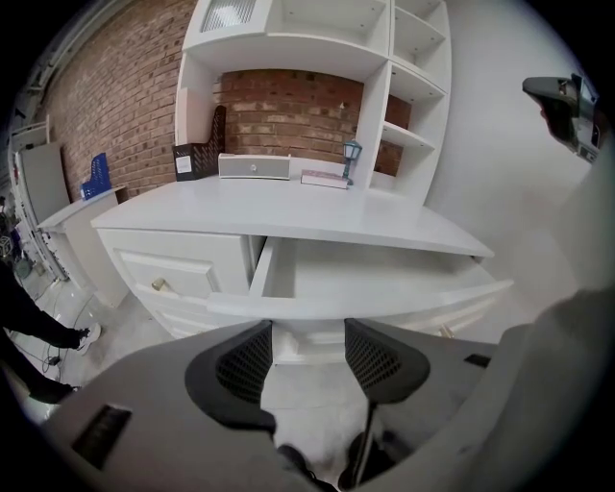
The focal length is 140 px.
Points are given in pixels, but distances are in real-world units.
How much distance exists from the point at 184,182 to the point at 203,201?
0.324 m

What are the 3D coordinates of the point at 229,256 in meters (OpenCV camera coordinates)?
(-0.107, 0.015, 0.183)

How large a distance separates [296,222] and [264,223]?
3.9cm

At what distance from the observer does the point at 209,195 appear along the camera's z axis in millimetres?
252

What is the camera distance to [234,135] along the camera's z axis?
0.594m

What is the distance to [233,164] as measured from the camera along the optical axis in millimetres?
413

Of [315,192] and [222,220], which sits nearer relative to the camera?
[222,220]

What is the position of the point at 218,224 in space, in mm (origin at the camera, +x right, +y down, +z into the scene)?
(-107, -25, 158)

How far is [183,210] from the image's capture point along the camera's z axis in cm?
17.8

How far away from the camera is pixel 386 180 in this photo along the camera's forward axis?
683 mm

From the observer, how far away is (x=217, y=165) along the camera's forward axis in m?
0.536

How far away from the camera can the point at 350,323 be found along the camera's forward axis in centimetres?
8.9

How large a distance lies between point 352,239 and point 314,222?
0.173 feet

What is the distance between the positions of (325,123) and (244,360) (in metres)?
0.870

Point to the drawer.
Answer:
(384, 274)

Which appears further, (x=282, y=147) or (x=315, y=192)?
(x=282, y=147)

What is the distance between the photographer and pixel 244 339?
0.062m

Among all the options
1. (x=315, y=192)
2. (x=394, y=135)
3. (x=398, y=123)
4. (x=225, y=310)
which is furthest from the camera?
(x=398, y=123)
